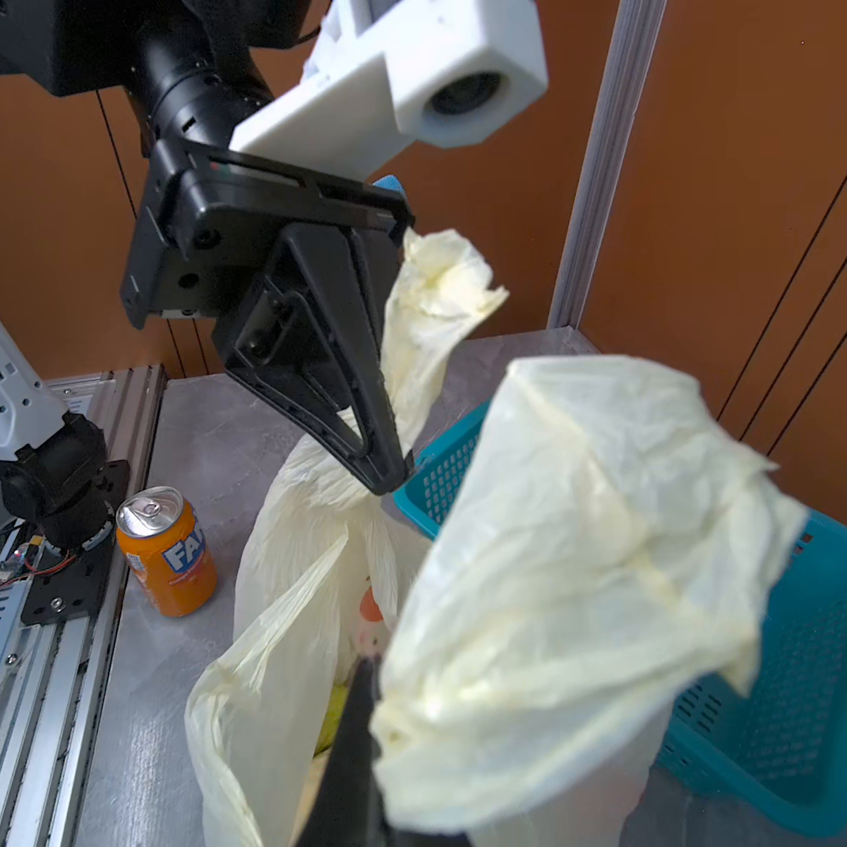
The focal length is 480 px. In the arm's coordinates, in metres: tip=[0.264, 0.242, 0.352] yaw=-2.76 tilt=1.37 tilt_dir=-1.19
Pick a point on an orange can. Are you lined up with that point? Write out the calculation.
Orange can: at (160, 536)
Going straight down, the gripper lands: below the image
Error right in the image ≈ -0.187 m
Error up in the image ≈ 0.211 m
Image right, in the arm's axes = (cos(yaw), sin(yaw)) = (cos(-2.76), sin(-2.76)) = (-0.928, -0.372)
Image up, in the arm's axes = (-sin(yaw), cos(yaw)) = (0.372, -0.928)
Move = error right × image right + error up × image up = -0.187 × (-0.928, -0.372) + 0.211 × (0.372, -0.928) = (0.252, -0.126) m
Target = tip + move = (0.264, 0.242) + (0.252, -0.126) = (0.516, 0.116) m
Distance to move = √(0.252² + (-0.126)²) = 0.282 m
Lined up (within 0.02 m)? 0.282 ≥ 0.02, so no
